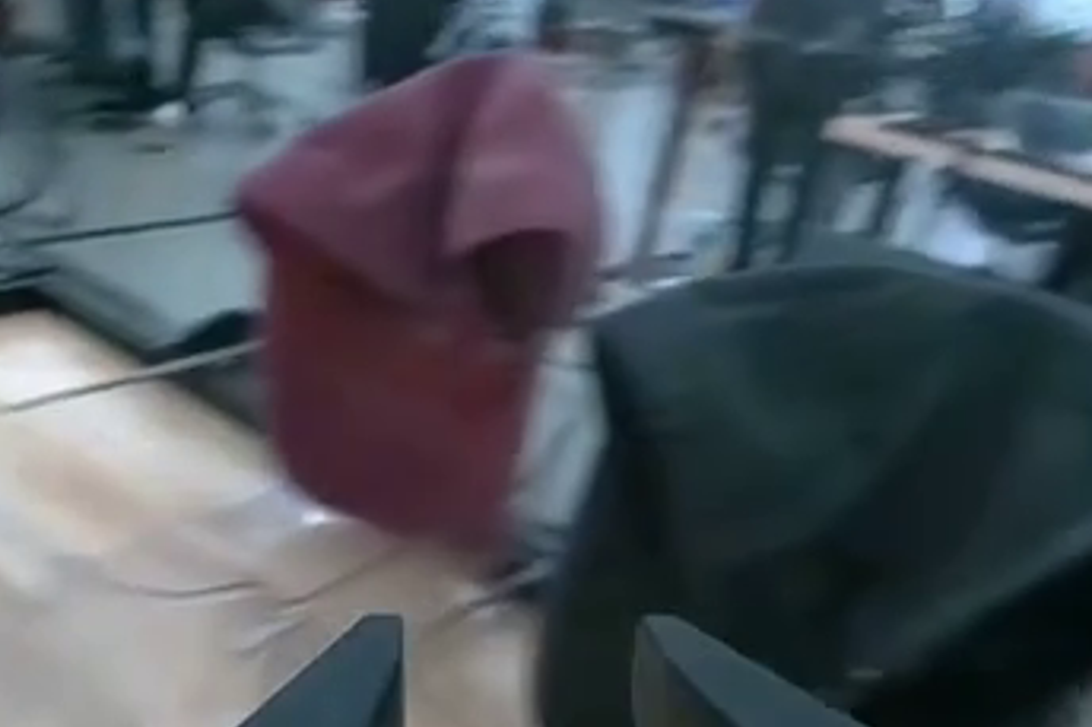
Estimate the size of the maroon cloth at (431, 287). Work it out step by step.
Real size ≈ 21.9 cm
Endpoints: (402, 83), (468, 548)
Apparent size = √((468 - 402)² + (548 - 83)²) = 470 px
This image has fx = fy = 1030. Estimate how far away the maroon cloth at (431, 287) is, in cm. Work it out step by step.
Distance from the camera = focal length × real size / apparent size = 1030 × 21.9 / 470 = 48.0 cm
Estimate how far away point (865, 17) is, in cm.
300.4
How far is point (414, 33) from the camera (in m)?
4.817
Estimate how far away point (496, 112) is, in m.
0.433
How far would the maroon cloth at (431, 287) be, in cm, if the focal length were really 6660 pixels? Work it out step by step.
Distance from the camera = focal length × real size / apparent size = 6660 × 21.9 / 470 = 310.3 cm
